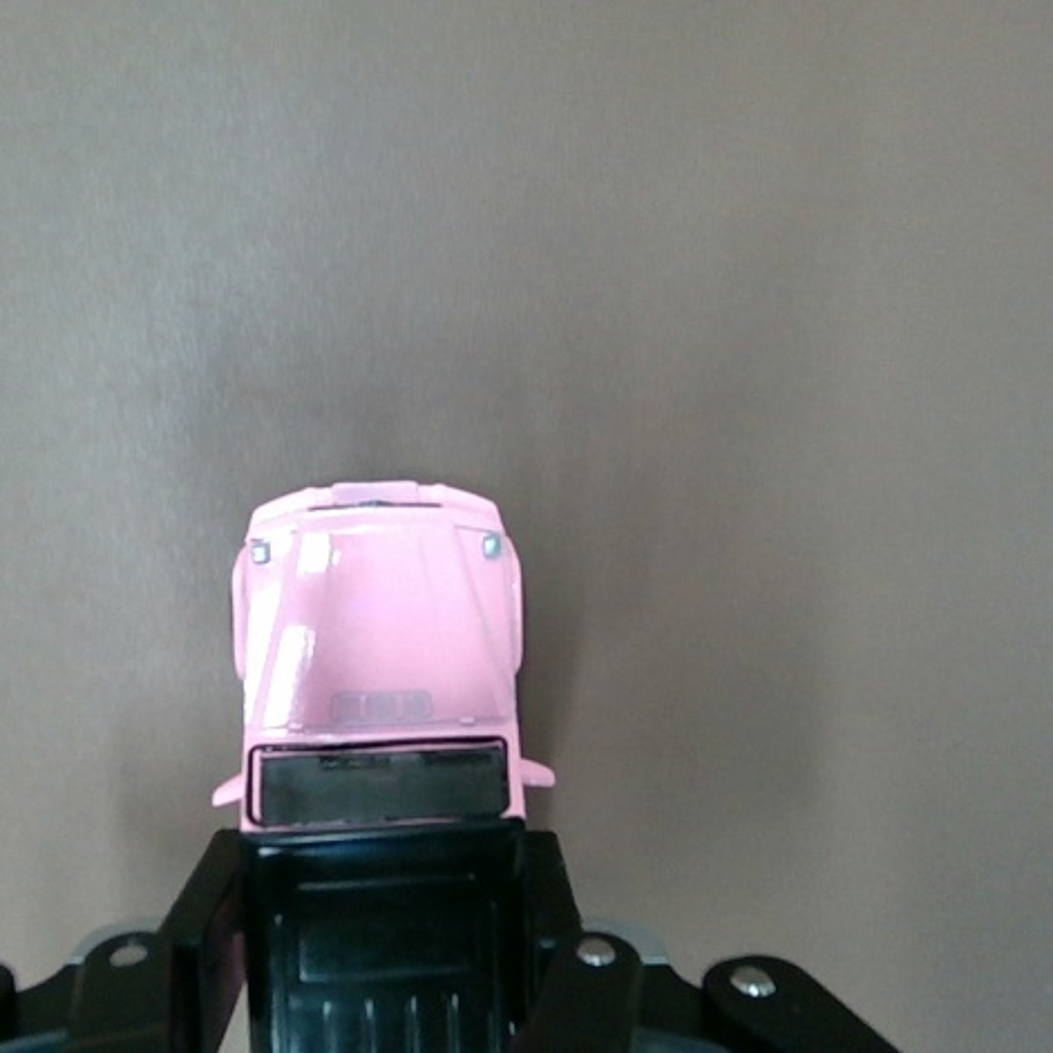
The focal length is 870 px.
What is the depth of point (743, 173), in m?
0.168
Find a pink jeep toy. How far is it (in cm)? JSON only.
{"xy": [374, 591], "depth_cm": 14.5}
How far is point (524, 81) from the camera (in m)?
0.164
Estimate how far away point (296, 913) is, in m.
0.133
